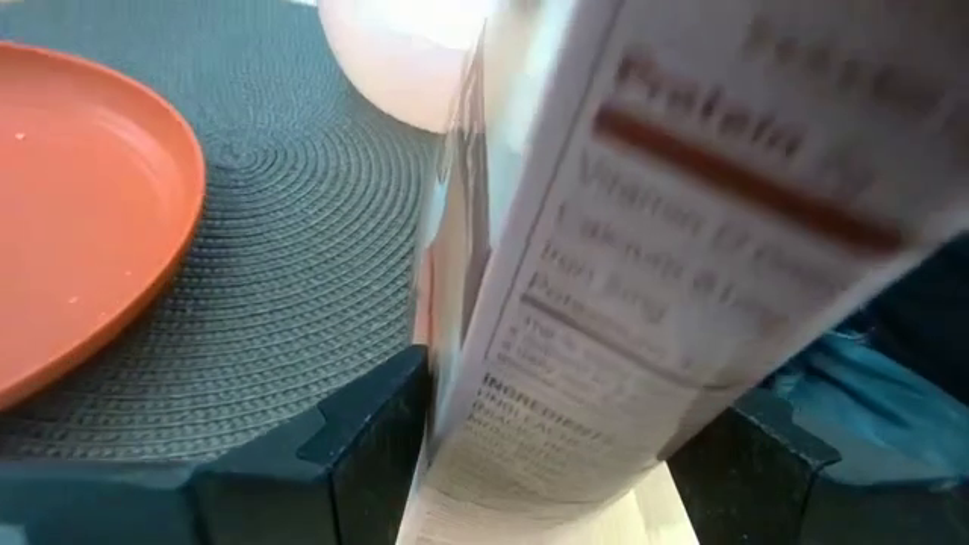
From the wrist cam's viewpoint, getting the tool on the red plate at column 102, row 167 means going up.
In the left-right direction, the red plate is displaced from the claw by 18.6 centimetres to the left.
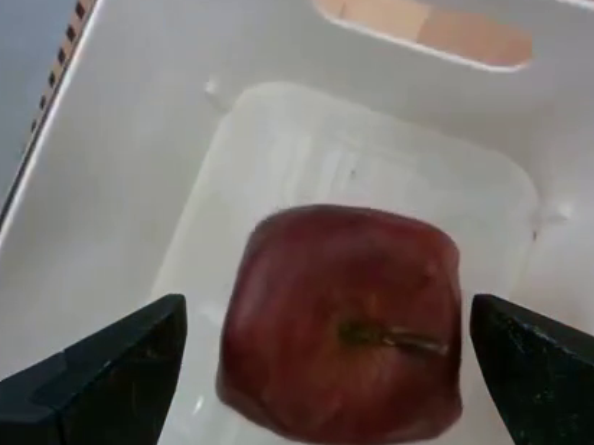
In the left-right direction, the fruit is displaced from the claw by 0.2 centimetres to the right.
